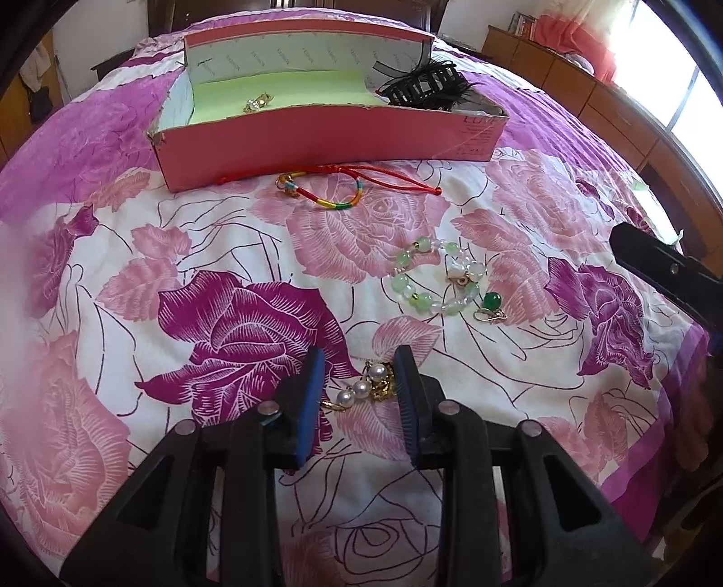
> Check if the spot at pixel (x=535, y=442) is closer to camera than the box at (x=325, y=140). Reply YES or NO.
YES
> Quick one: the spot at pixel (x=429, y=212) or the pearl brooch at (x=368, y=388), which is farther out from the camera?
The spot at pixel (x=429, y=212) is the farther one.
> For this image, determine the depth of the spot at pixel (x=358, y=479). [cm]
The depth is 8.2 cm.
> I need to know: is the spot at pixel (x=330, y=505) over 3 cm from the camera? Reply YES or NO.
YES
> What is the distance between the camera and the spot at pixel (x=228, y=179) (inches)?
Somewhere near 6.0 in.
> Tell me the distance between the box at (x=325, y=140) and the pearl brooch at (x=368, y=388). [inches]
5.6 in
